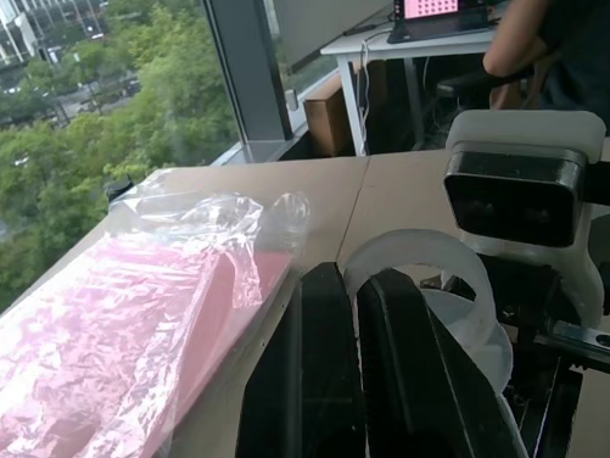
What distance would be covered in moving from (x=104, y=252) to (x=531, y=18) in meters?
1.020

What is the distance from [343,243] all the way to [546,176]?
0.369m

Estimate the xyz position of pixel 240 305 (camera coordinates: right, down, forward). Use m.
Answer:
(-0.060, 0.072, 0.451)

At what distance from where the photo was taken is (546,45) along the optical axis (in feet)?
3.604

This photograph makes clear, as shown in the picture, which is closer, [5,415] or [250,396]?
[250,396]

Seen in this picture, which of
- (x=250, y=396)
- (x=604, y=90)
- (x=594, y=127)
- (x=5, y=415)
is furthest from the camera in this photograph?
(x=604, y=90)

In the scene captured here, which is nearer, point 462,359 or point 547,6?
point 462,359

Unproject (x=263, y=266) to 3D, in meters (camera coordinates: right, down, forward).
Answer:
(-0.042, 0.039, 0.496)

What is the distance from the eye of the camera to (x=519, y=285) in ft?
0.570

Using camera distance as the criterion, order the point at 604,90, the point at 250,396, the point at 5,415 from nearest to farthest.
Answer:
the point at 250,396 < the point at 5,415 < the point at 604,90

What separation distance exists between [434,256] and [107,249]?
19.46 inches

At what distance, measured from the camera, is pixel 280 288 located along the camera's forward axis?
47.1 centimetres

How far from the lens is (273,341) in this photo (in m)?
0.074

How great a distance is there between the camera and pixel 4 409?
14.65 inches

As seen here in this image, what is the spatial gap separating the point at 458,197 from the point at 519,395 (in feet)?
0.246

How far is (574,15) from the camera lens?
1.036 metres

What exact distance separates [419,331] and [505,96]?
1.271m

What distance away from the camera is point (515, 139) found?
5.98 inches

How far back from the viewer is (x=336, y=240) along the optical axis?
0.518 metres

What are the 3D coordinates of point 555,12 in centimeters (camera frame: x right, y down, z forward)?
(54.6, -47.1, 106.2)

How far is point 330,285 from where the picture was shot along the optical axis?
0.085m

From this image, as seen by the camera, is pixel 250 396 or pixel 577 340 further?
pixel 577 340

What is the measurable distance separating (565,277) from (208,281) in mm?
347
